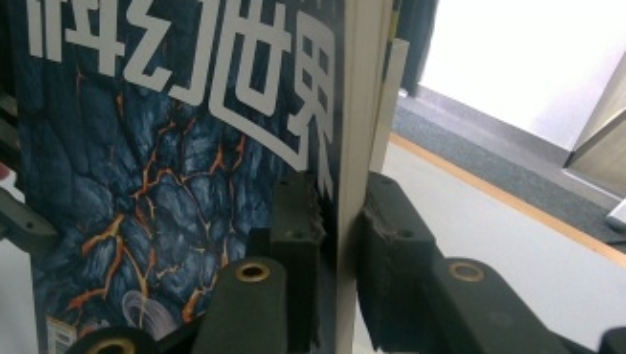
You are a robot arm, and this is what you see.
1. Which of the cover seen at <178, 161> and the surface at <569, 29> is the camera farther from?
The surface at <569, 29>.
